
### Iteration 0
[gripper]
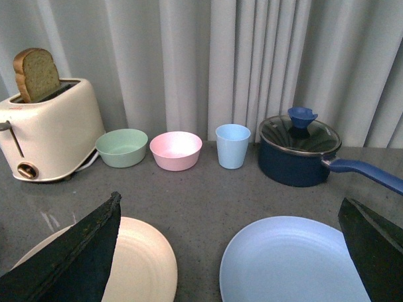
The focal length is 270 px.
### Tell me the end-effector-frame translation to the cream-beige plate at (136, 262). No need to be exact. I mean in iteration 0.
108 mm to the left, 262 mm down, 164 mm forward


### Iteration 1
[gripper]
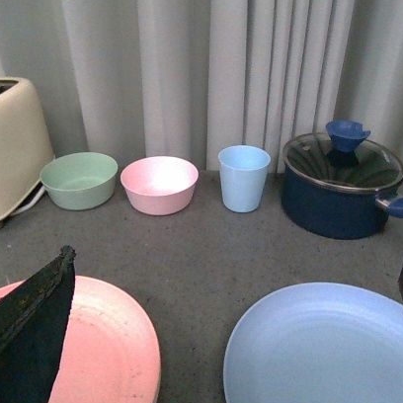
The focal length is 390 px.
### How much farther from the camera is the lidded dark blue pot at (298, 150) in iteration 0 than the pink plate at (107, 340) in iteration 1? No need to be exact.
117 mm


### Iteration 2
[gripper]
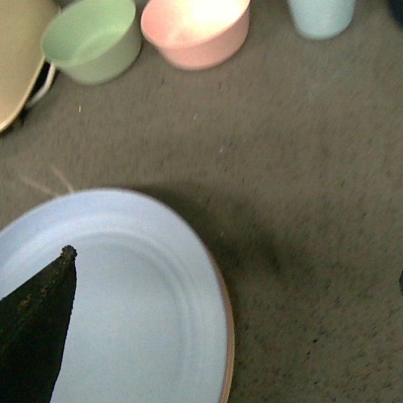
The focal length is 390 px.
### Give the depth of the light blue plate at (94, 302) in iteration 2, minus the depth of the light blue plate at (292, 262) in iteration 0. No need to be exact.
-90 mm

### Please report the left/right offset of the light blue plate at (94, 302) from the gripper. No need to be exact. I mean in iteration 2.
89 mm to the left

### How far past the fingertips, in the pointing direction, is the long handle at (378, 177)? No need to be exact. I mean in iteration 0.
266 mm

